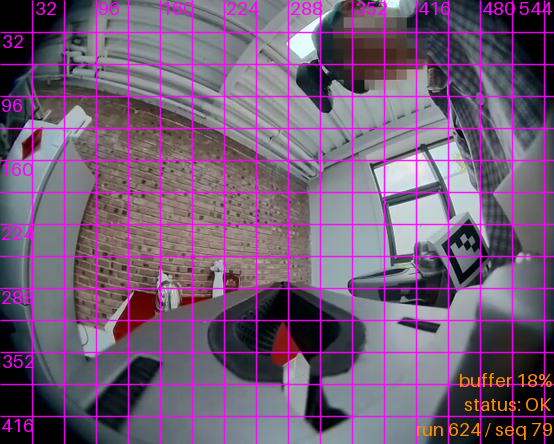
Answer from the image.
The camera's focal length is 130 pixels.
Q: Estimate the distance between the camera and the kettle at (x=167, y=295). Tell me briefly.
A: Approximately 0.5 metres.
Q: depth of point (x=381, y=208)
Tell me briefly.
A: Approximately 1.4 metres.
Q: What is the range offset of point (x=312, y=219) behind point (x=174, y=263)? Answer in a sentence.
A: It's 1.3 metres farther away.
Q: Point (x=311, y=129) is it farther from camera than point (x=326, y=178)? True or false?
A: False.
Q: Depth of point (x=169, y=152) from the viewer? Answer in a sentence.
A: It's 0.9 metres away.
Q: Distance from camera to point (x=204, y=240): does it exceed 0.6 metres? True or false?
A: True.
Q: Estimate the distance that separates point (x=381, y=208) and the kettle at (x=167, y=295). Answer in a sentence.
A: My estimate is 2.2 metres.
